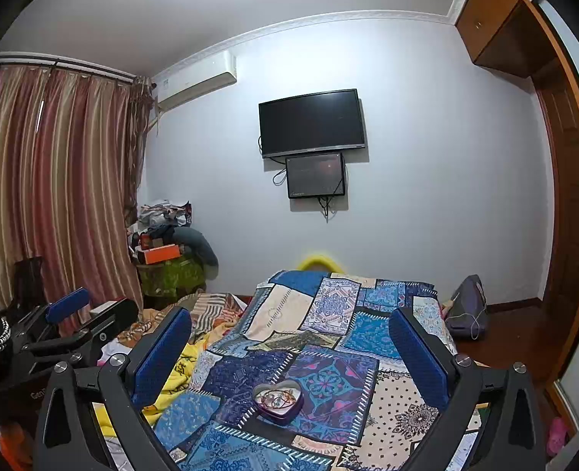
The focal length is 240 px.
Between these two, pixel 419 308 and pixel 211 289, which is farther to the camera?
pixel 211 289

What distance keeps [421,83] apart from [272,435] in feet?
6.56

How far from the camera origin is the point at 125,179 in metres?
1.79

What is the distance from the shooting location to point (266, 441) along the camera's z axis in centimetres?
28.1

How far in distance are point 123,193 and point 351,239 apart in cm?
200.4

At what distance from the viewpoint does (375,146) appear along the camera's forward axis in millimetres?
1454

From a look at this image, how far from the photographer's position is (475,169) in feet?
4.08

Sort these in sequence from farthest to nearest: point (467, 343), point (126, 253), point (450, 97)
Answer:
point (126, 253) → point (450, 97) → point (467, 343)

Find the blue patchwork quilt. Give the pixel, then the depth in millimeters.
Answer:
(325, 377), 439 millimeters

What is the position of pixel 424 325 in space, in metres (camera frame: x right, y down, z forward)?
(0.480, 0.312, 0.692)

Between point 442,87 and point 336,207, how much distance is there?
1.27 meters

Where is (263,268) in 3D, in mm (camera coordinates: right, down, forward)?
(-204, 260, 1850)

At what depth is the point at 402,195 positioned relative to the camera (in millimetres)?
1452

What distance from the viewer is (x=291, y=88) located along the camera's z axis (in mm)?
1546

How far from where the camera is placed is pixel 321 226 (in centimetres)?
166.3

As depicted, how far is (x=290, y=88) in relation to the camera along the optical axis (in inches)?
61.07

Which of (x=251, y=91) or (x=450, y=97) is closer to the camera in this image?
(x=450, y=97)

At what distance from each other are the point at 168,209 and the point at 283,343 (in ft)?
4.99
